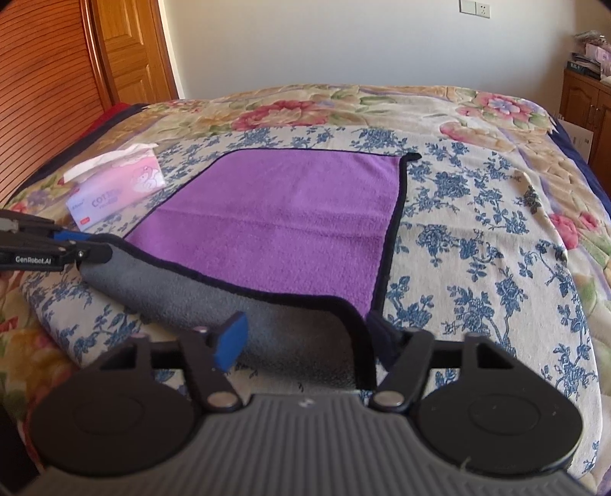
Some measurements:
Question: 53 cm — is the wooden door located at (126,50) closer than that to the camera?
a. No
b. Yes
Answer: a. No

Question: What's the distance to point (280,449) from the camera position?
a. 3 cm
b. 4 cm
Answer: b. 4 cm

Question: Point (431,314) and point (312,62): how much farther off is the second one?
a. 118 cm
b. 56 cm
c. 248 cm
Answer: a. 118 cm

